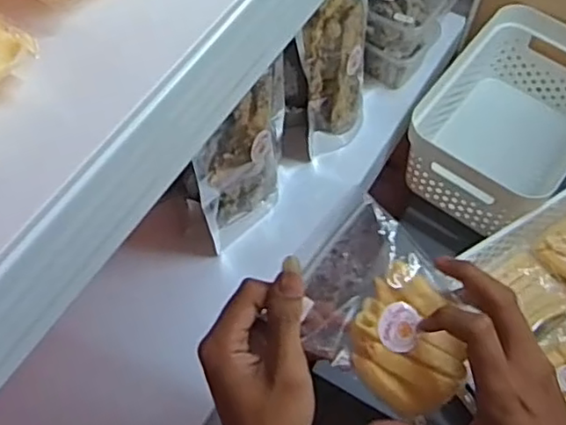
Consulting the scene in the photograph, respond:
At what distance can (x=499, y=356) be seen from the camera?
1.171 ft

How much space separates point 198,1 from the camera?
246 mm

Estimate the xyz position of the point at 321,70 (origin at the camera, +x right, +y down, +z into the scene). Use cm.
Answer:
(3.7, -13.7, 61.0)

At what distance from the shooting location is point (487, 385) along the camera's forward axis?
0.355 meters

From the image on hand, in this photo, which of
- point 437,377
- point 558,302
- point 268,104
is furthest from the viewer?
point 558,302

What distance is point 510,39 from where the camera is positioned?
82.0 centimetres

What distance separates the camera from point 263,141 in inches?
21.98

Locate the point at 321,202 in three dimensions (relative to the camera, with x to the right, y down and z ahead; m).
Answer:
(0.041, -0.011, 0.688)

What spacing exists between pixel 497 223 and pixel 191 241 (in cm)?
34.7

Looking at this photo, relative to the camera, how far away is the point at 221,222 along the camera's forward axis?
594 millimetres

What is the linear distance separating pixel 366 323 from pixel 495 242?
353mm

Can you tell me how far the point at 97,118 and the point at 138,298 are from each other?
41.0cm

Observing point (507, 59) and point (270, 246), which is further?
point (507, 59)

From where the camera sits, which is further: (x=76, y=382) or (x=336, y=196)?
(x=336, y=196)

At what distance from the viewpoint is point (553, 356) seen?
23.96 inches

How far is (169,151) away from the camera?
0.255 m

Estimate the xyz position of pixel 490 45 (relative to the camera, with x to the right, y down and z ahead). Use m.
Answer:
(0.278, -0.224, 0.840)

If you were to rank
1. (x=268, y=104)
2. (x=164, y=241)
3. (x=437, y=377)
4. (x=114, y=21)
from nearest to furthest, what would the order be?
(x=114, y=21), (x=437, y=377), (x=268, y=104), (x=164, y=241)

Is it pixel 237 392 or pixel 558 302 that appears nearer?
pixel 237 392

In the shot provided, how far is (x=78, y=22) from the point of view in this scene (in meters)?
0.241

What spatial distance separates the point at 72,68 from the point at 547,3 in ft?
3.310

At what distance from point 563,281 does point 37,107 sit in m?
0.644

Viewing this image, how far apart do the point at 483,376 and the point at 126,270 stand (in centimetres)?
37.2
